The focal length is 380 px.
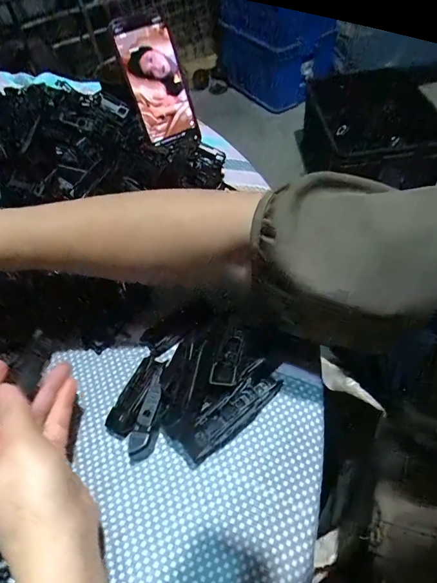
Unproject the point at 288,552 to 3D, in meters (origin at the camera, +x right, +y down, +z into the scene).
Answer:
(0.044, 0.165, 0.238)

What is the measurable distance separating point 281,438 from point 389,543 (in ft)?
0.334

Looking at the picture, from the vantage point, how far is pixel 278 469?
0.877 ft

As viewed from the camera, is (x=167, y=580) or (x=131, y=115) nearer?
(x=167, y=580)

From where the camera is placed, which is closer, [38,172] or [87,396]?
[87,396]

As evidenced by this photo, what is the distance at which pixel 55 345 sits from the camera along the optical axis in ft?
1.113

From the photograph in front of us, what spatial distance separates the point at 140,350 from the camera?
33.6 centimetres

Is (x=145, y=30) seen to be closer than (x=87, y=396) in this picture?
No

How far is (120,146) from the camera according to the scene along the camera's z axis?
43.4cm

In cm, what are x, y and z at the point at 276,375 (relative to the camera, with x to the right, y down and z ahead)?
(4.8, 6.9, 31.3)

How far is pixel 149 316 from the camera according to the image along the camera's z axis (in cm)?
33.4

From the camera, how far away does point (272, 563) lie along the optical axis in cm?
23.6

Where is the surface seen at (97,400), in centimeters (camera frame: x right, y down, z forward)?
(-10.1, 9.0, 31.3)

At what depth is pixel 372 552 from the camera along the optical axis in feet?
0.905

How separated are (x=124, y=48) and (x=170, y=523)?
1.618 ft

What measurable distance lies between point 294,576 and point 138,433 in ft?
0.438

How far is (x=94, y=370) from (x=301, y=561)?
21.1 centimetres

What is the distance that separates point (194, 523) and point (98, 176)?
1.128ft

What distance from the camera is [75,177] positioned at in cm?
41.1

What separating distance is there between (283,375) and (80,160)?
316 millimetres

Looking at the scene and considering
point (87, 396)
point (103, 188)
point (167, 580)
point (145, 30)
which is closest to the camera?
point (167, 580)

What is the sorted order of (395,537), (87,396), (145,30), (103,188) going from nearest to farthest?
(395,537) → (87,396) → (103,188) → (145,30)

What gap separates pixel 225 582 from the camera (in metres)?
0.232
